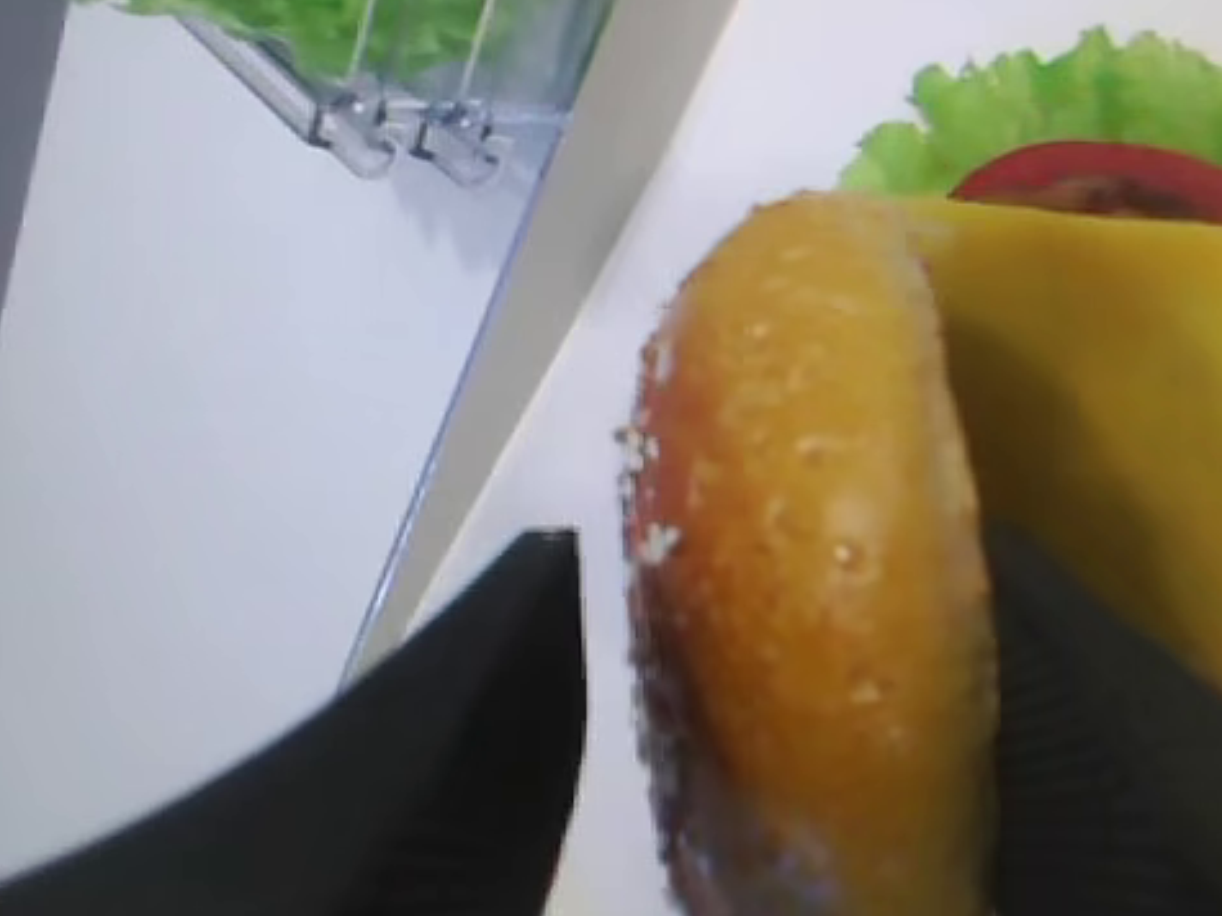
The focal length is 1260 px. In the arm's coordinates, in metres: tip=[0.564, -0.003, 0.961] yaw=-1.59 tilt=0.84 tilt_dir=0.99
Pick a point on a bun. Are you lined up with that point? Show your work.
Bun: at (809, 593)
Spot straight below the gripper: (761, 664)
Gap right in the picture ≈ 0.018 m
Gap up in the picture ≈ 0.010 m
Picture right, in the arm's axes = (cos(yaw), sin(yaw)) = (cos(-1.59), sin(-1.59)) = (-0.019, -1.000)
Picture up, in the arm's axes = (-sin(yaw), cos(yaw)) = (1.000, -0.019)
Move = gap right × picture right + gap up × picture up = 0.018 × (-0.019, -1.000) + 0.010 × (1.000, -0.019) = (0.010, -0.018) m
Target = tip + move = (0.564, -0.003) + (0.010, -0.018) = (0.574, -0.021) m
Distance to move = √(0.010² + (-0.018)²) = 0.021 m
Lined up (within 0.02 m)? 0.021 ≥ 0.02, so no
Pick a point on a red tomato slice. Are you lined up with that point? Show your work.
Red tomato slice: at (1174, 186)
Spot straight below the gripper: (761, 664)
Gap right in the picture ≈ 0.011 m
Gap up in the picture ≈ 0.054 m
Picture right, in the arm's axes = (cos(yaw), sin(yaw)) = (cos(-1.59), sin(-1.59)) = (-0.019, -1.000)
Picture up, in the arm's axes = (-sin(yaw), cos(yaw)) = (1.000, -0.019)
Move = gap right × picture right + gap up × picture up = 0.011 × (-0.019, -1.000) + 0.054 × (1.000, -0.019) = (0.054, -0.012) m
Target = tip + move = (0.564, -0.003) + (0.054, -0.012) = (0.618, -0.015) m
Distance to move = √(0.054² + (-0.012)²) = 0.055 m
Lined up (within 0.02 m)? 0.055 ≥ 0.02, so no
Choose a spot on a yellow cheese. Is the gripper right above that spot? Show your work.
Yellow cheese: at (1135, 361)
Spot straight below the gripper: (761, 664)
Gap right in the picture ≈ 0.015 m
Gap up in the picture ≈ 0.030 m
Picture right, in the arm's axes = (cos(yaw), sin(yaw)) = (cos(-1.59), sin(-1.59)) = (-0.019, -1.000)
Picture up, in the arm's axes = (-sin(yaw), cos(yaw)) = (1.000, -0.019)
Move = gap right × picture right + gap up × picture up = 0.015 × (-0.019, -1.000) + 0.030 × (1.000, -0.019) = (0.030, -0.016) m
Target = tip + move = (0.564, -0.003) + (0.030, -0.016) = (0.594, -0.019) m
Distance to move = √(0.030² + (-0.016)²) = 0.034 m
Lined up (within 0.02 m)? 0.034 ≥ 0.02, so no
